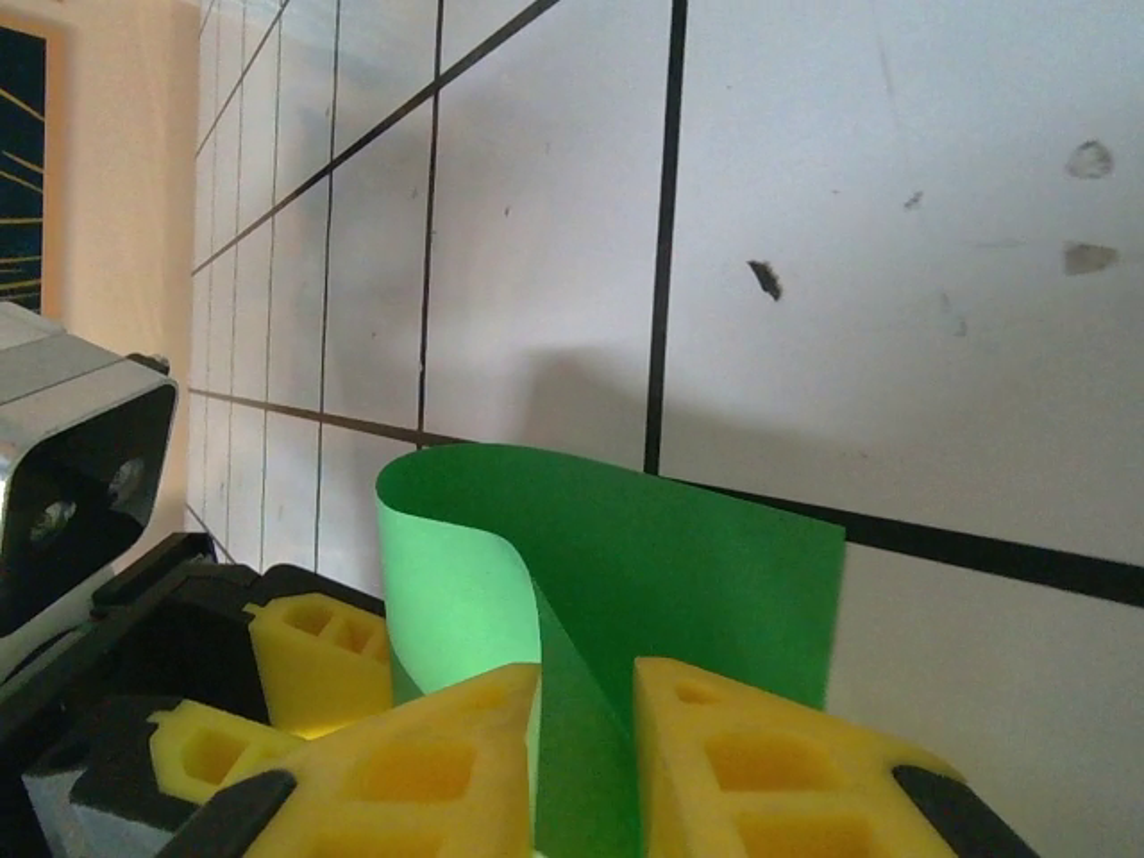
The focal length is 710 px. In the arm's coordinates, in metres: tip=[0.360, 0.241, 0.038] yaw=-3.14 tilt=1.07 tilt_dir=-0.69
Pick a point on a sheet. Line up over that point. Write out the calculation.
Sheet: at (698, 572)
Where the gripper would land: (587, 697)
Error right in the picture ≈ -0.001 m
Error up in the picture ≈ 0.016 m
Picture right, in the arm's axes = (cos(yaw), sin(yaw)) = (cos(-3.14), sin(-3.14)) = (-1.000, -0.002)
Picture up, in the arm's axes = (-sin(yaw), cos(yaw)) = (0.002, -1.000)
Move = error right · picture right + error up · picture up = -0.001 · (-1.000, -0.002) + 0.016 · (0.002, -1.000) = (0.001, -0.016) m
Target = tip + move = (0.360, 0.241) + (0.001, -0.016) = (0.361, 0.225) m
Distance to move = √(0.001² + (-0.016)²) = 0.016 m
Already lined up (within 0.02 m)? 0.016 < 0.02, so yes
